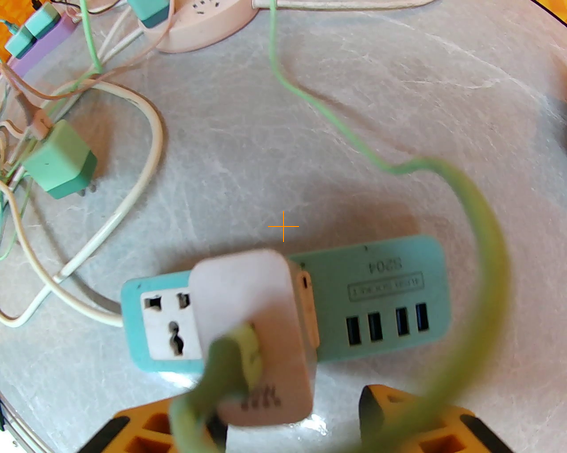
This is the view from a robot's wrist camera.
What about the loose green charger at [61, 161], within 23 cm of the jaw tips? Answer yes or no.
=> Yes
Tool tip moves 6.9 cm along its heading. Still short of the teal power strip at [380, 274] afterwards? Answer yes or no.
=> No
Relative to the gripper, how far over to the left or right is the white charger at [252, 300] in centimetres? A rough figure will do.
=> Maybe 1 cm left.
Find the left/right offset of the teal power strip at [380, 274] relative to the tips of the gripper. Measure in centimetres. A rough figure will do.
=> Looks like 4 cm right.
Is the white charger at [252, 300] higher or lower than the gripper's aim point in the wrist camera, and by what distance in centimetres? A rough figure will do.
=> Go 4 cm up.
